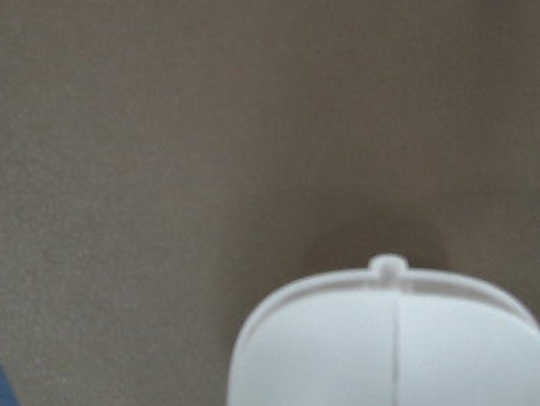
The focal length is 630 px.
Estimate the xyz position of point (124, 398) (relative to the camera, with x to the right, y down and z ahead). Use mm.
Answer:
(-32, 43, 141)

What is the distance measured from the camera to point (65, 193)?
0.119 metres

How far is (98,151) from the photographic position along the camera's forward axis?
11.5 cm

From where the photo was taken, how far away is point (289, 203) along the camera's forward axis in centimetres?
11.6

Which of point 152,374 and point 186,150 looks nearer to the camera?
point 186,150

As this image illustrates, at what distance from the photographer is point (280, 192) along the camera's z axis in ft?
0.378

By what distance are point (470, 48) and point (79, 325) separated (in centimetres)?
9.3

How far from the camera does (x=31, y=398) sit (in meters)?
0.143

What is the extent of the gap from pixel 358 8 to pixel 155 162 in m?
0.044

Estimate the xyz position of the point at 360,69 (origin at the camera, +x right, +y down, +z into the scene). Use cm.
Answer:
(1.5, -2.2, 10.4)

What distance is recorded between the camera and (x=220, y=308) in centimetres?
12.8

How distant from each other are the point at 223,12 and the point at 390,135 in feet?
0.111

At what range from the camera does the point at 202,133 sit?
0.111 m

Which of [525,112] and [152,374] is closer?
[525,112]

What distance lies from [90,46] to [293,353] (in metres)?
0.062

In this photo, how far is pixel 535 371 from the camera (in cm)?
10.6

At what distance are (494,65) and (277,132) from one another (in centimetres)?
3.8

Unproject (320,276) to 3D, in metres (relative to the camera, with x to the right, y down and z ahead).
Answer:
(0.010, 0.014, 0.120)

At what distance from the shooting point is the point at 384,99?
105mm
